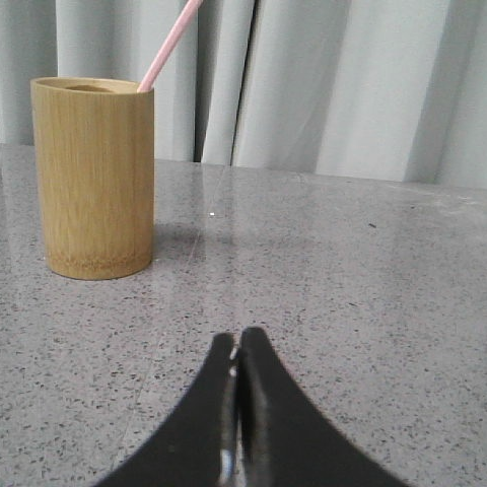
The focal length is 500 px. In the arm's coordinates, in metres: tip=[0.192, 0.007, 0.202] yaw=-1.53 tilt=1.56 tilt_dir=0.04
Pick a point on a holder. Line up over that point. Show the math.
Holder: at (94, 178)
Going straight down, the gripper lands: below the image
Gap right in the image ~ -0.094 m
Gap up in the image ~ 0.212 m
Image right, in the arm's axes = (cos(yaw), sin(yaw)) = (cos(-1.53), sin(-1.53)) = (0.041, -0.999)
Image up, in the arm's axes = (-sin(yaw), cos(yaw)) = (0.999, 0.041)
Move = gap right * image right + gap up * image up = -0.094 * (0.041, -0.999) + 0.212 * (0.999, 0.041) = (0.208, 0.103) m
Target = tip + move = (0.192, 0.007) + (0.208, 0.103) = (0.400, 0.110) m
Length of the move = sqrt(0.208**2 + 0.103**2) = 0.232 m
Lined up before moving (within 0.02 m)? 0.232 >= 0.02, so no
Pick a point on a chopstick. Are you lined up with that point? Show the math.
Chopstick: at (170, 46)
Going straight down, the gripper lands: below the image
Gap right in the image ~ -0.048 m
Gap up in the image ~ 0.249 m
Image right, in the arm's axes = (cos(yaw), sin(yaw)) = (cos(-1.53), sin(-1.53)) = (0.041, -0.999)
Image up, in the arm's axes = (-sin(yaw), cos(yaw)) = (0.999, 0.041)
Move = gap right * image right + gap up * image up = -0.048 * (0.041, -0.999) + 0.249 * (0.999, 0.041) = (0.247, 0.058) m
Target = tip + move = (0.192, 0.007) + (0.247, 0.058) = (0.439, 0.065) m
Length of the move = sqrt(0.247**2 + 0.058**2) = 0.254 m
Lined up (within 0.02 m)? 0.254 >= 0.02, so no
